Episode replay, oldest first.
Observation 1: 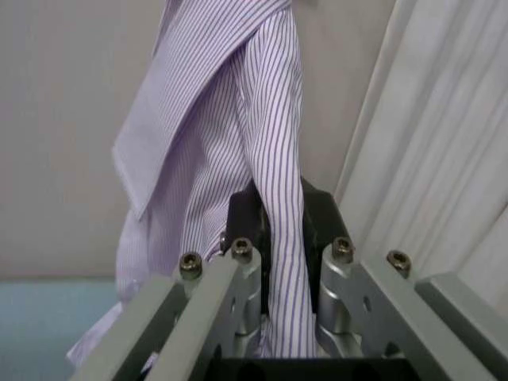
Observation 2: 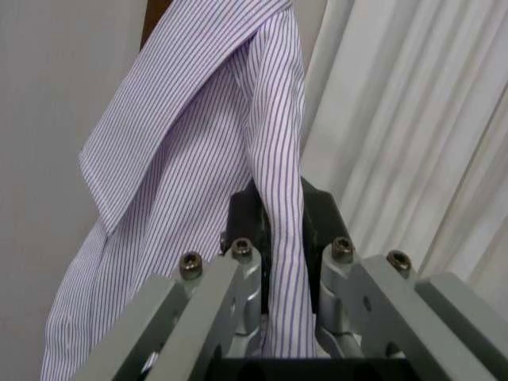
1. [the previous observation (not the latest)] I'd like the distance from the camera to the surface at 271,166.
117 millimetres.
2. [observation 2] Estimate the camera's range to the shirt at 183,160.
146 millimetres.
